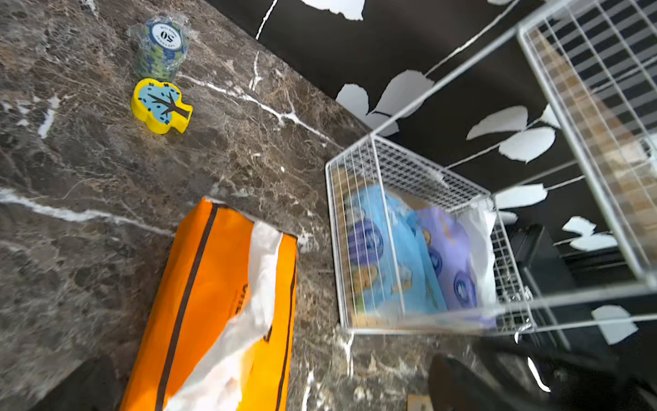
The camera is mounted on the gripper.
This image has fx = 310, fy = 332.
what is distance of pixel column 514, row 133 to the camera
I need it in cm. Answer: 59.0 cm.
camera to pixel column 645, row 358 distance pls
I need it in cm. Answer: 75.9 cm.
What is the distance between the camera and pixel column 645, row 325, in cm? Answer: 78.1 cm.
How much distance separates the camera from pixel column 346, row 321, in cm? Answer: 36.1 cm.
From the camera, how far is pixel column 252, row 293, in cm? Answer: 18.1 cm.
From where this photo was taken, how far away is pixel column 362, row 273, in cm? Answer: 35.1 cm.
